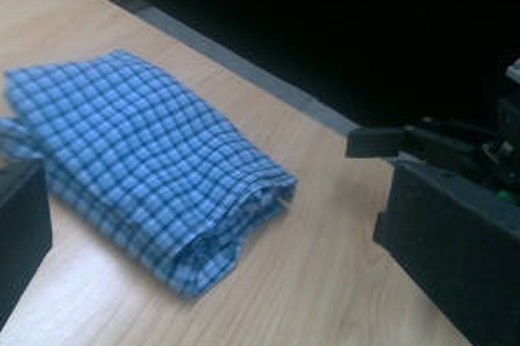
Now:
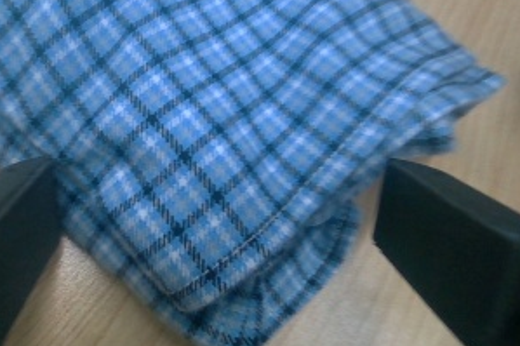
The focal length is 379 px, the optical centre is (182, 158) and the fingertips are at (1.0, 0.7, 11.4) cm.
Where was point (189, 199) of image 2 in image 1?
[168, 217]
